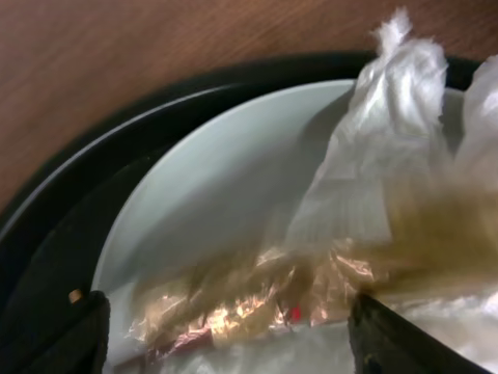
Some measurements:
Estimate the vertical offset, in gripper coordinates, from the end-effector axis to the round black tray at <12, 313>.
6.1 centimetres down.

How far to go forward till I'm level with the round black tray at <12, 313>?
5.8 centimetres.

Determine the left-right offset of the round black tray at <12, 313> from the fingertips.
11.2 centimetres to the left.

